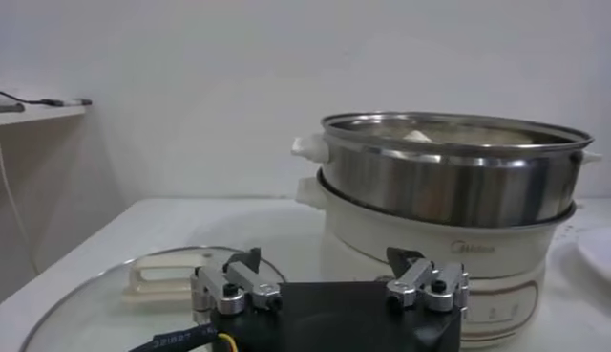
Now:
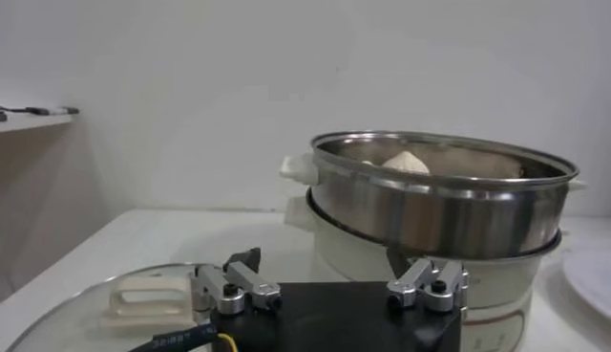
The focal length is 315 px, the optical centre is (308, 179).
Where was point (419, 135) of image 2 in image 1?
[429, 115]
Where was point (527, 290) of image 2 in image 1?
[541, 261]
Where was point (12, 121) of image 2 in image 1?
[29, 112]
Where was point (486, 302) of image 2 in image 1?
[499, 272]
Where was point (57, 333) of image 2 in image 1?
[81, 310]
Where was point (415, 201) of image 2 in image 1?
[427, 171]
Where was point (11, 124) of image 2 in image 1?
[28, 115]
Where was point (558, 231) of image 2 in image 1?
[572, 202]
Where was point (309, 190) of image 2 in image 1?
[320, 171]
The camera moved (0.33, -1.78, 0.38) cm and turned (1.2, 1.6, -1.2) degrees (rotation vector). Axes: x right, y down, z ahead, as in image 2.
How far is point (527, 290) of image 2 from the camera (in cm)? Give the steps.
Same point in image 1: (541, 261)
Lens distortion: small
Corrected for the turn = (541, 261) rotated by (-1.2, -1.6, 1.2) degrees = (527, 271)
Shift in y = 271 - 290 = -19 px
Pixels from centre = 271 - 179 = 92 px
Depth = (focal length * move down - pixels from centre * move ahead) / shift = (315 * (-1.78) - 92 * 0.38) / (-19) = (-560.7 - 34.96) / (-19) = -595.66 / (-19) = 31.4 cm
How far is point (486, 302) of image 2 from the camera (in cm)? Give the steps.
Same point in image 1: (499, 272)
Lens distortion: small
Corrected for the turn = (499, 272) rotated by (-1.2, -1.6, 1.2) degrees = (486, 282)
Shift in y = 282 - 302 = -20 px
Pixels from centre = 282 - 179 = 103 px
Depth = (focal length * move down - pixels from centre * move ahead) / shift = (315 * (-1.78) - 103 * 0.38) / (-20) = (-560.7 - 39.14) / (-20) = -599.84 / (-20) = 30.0 cm
